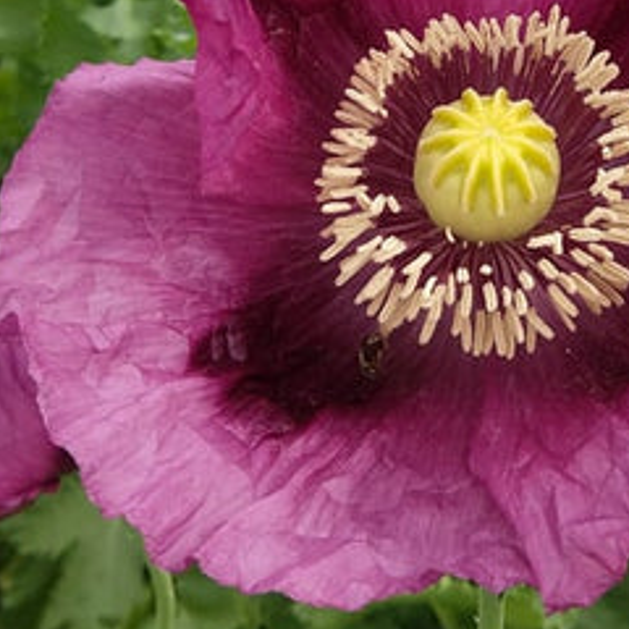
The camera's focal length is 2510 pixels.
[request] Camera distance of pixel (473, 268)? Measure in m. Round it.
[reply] 0.29 m, roughly.
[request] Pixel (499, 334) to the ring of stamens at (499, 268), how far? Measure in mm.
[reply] roughly 11 mm
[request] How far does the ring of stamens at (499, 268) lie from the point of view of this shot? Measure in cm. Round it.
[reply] Its depth is about 29 cm.
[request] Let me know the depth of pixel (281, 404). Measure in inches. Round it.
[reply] It's roughly 11 in from the lens.
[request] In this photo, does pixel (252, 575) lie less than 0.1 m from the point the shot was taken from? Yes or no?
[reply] no
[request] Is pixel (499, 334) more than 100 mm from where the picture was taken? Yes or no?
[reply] yes
